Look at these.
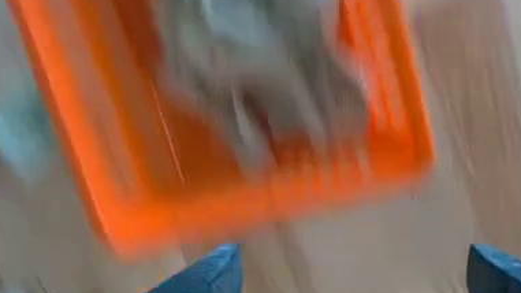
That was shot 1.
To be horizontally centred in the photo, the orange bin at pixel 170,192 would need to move right.
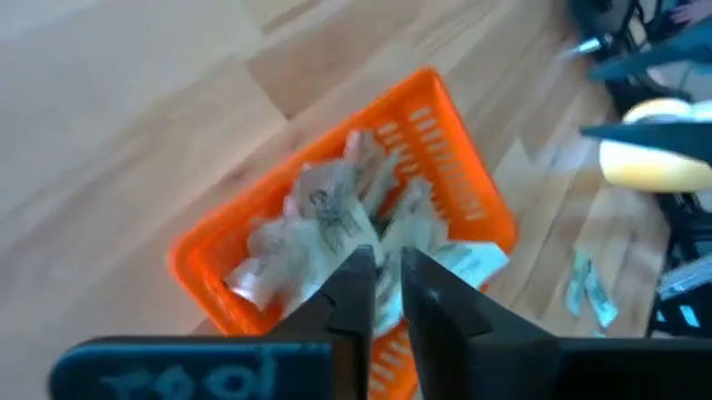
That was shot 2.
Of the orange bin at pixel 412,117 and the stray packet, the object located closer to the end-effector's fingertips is the orange bin.
